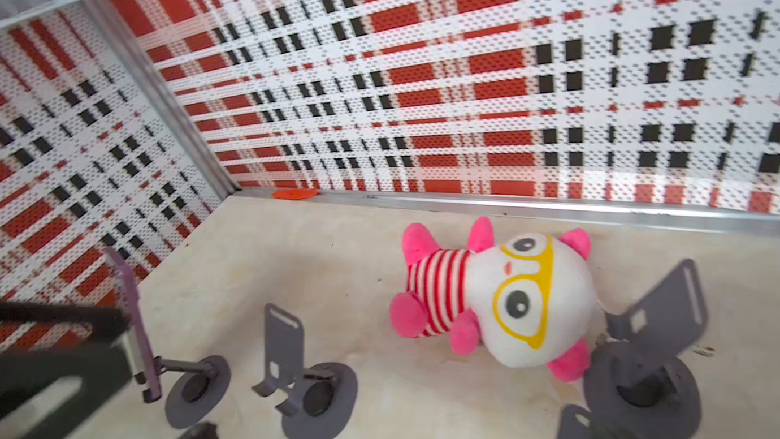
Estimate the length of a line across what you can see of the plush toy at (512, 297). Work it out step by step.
Actual span: about 17.4 cm
Edges: (406, 285), (595, 308)
Span in pixels = sqrt((595 - 406)^2 + (308 - 285)^2) = 190 px
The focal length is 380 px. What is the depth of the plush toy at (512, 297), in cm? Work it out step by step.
Depth = focal length * actual span / span in pixels = 380 * 17.4 / 190 = 34.8 cm
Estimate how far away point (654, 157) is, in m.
0.447
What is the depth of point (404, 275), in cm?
48.7
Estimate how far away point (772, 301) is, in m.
0.327
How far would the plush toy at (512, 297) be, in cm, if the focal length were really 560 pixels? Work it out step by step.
Depth = focal length * actual span / span in pixels = 560 * 17.4 / 190 = 51.3 cm
